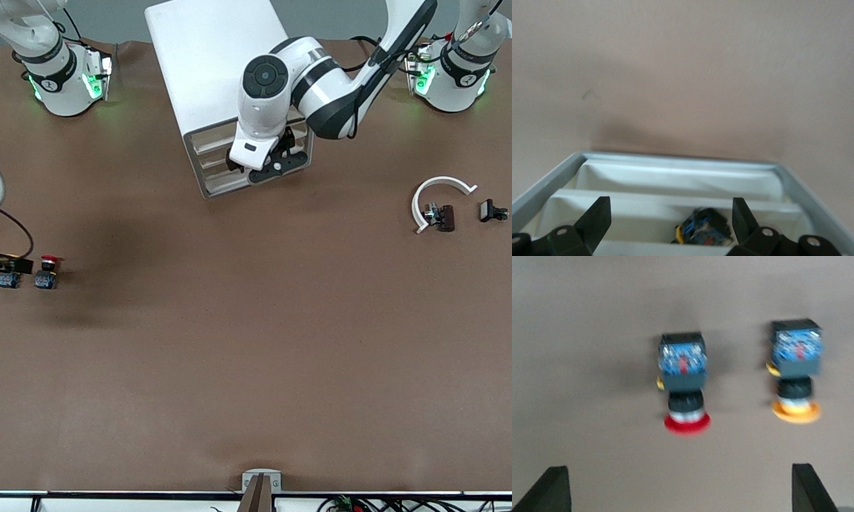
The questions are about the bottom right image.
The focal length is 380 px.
The separation between the fingertips and the red button at (684, 381) measures 0.13 m.
